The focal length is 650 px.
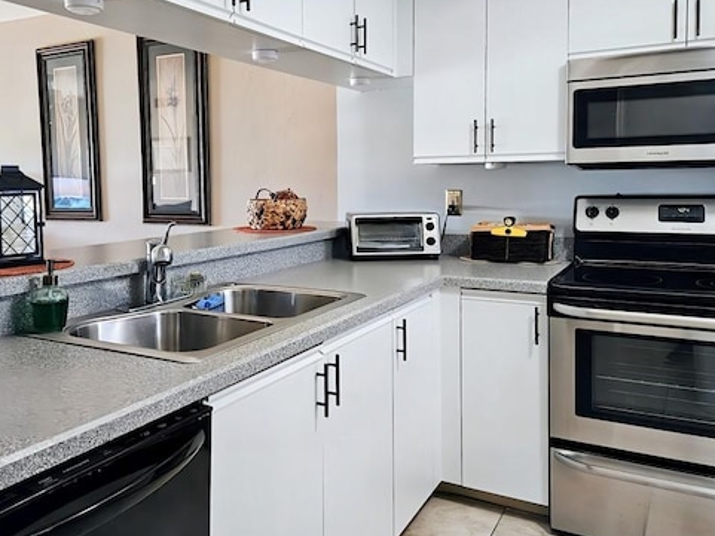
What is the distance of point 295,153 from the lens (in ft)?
12.7

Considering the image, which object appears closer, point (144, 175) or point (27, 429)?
point (27, 429)

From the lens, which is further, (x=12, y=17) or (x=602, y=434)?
(x=12, y=17)

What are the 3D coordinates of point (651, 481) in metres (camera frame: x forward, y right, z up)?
(2.30, 1.00, -0.73)

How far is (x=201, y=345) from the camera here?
6.28 feet

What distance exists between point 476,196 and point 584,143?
670 millimetres

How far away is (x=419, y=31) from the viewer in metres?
2.91

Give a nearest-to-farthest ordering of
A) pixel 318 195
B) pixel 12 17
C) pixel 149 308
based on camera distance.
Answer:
pixel 149 308 → pixel 318 195 → pixel 12 17

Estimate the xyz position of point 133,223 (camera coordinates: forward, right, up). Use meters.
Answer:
(4.60, -1.62, 0.32)

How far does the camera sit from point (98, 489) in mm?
1034

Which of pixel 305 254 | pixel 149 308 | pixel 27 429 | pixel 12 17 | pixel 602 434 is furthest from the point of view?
pixel 12 17

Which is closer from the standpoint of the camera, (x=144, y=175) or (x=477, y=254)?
(x=477, y=254)

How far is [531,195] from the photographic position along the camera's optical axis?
3049 mm

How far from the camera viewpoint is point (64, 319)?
1.63 metres

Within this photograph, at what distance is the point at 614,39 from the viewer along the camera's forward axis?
2.56m

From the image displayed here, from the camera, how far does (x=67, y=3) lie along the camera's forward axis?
5.35 ft

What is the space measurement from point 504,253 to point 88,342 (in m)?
1.87

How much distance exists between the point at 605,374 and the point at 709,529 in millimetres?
574

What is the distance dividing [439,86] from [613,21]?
0.73 metres

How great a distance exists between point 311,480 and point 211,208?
2.81 meters

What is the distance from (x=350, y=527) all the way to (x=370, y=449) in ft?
0.78

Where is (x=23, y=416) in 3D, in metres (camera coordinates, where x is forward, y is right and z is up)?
(1.06, -0.55, -0.25)

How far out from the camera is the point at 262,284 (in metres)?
2.31
